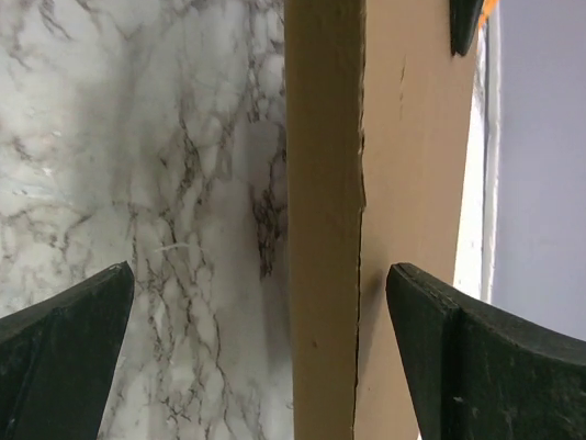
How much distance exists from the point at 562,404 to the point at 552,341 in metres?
0.022

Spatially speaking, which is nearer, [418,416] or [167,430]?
[418,416]

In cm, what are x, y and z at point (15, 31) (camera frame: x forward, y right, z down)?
(23.7, -15.8, -10.7)

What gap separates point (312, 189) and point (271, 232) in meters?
0.201

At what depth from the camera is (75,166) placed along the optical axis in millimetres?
253

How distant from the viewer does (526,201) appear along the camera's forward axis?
1.807 ft

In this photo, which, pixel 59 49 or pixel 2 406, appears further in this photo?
pixel 59 49

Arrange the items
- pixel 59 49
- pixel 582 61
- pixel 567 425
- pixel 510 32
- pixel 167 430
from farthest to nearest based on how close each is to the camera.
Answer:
pixel 510 32, pixel 582 61, pixel 167 430, pixel 59 49, pixel 567 425

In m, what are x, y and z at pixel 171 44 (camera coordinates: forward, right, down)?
(0.297, -0.085, -0.123)

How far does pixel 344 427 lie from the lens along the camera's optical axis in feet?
0.543

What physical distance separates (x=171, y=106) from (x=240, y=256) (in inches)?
4.62

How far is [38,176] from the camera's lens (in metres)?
0.240

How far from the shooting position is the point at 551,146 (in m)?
0.538

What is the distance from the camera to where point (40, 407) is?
88 mm

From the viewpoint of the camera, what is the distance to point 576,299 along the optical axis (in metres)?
0.489

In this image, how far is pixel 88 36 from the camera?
262 mm

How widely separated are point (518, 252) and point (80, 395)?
55.3cm

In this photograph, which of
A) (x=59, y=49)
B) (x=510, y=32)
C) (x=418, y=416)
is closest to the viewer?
(x=418, y=416)

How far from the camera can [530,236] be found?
0.539 metres

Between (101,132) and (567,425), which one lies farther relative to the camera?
(101,132)

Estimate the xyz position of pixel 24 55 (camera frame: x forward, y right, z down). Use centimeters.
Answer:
(23.9, -15.4, -9.4)

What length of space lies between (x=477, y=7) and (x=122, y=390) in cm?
28.1

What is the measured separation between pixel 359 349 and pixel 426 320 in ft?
0.144
